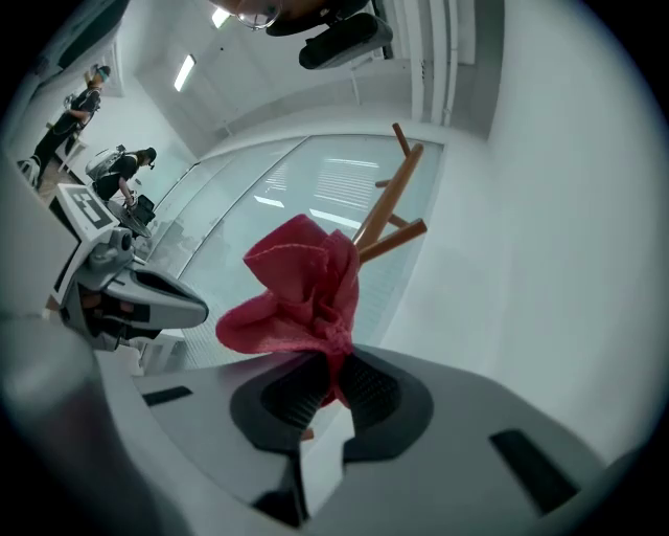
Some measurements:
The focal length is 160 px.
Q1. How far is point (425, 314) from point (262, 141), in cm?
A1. Roughly 199.0 cm.

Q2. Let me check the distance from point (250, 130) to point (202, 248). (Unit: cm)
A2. Roughly 238.3 cm.

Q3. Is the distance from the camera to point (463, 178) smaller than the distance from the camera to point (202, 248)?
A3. Yes.

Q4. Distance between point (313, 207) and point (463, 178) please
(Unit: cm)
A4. Roughly 70.0 cm.

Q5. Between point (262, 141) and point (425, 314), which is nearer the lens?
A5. Point (425, 314).

